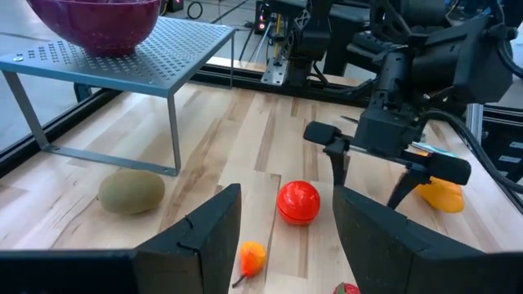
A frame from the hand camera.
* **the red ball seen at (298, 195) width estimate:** 2.0 inches
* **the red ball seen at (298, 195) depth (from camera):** 12.5 inches
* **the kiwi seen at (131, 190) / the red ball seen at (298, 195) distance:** 7.5 inches
